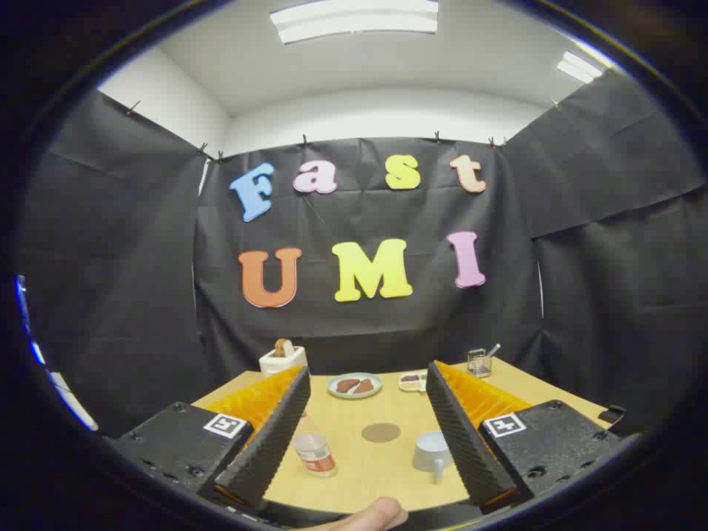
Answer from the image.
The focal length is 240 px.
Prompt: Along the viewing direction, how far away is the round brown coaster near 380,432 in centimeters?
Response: 45.0

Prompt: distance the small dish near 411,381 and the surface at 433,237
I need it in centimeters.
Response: 75.9

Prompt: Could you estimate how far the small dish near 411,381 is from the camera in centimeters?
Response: 75.0

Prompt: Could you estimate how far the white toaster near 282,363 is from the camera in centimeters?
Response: 70.0

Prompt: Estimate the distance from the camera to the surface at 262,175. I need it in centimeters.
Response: 123.3

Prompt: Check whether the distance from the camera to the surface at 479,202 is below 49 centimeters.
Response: nope

